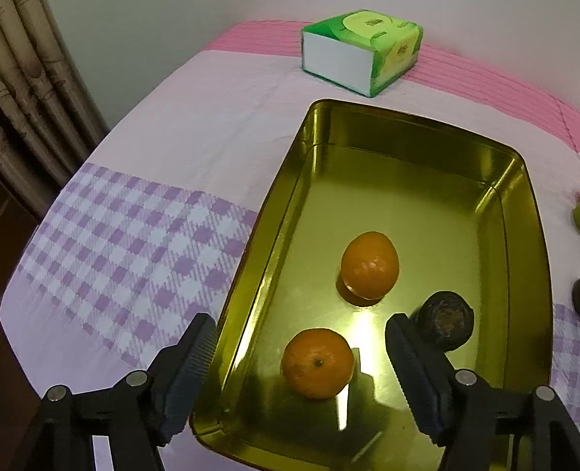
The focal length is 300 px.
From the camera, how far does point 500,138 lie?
0.25m

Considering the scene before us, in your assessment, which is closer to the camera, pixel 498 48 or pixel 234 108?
pixel 234 108

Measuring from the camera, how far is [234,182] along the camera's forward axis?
0.23 meters

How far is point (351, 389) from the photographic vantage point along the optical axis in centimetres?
15.2

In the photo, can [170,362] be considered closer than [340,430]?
Yes

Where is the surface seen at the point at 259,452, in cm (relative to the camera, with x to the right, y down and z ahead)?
(-1.7, 11.3, 12.7)

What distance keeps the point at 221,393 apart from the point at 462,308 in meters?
0.15

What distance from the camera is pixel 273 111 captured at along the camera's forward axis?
0.915ft

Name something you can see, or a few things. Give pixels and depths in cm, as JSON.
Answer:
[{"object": "gold tin", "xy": [517, 182], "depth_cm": 18.0}, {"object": "dark fruit", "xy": [446, 321], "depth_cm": 14.7}, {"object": "green tissue box", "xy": [361, 51], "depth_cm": 24.9}]

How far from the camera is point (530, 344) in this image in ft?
0.41

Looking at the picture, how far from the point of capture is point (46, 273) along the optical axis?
0.20 metres

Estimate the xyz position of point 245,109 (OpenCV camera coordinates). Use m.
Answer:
(-0.046, -0.129, 0.285)

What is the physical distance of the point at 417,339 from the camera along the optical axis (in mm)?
88

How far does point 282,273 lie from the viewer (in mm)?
191

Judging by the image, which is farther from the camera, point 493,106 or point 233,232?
point 493,106

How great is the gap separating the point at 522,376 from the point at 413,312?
0.280 ft

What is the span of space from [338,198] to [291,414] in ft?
0.49

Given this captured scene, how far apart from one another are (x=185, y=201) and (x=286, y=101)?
149 millimetres
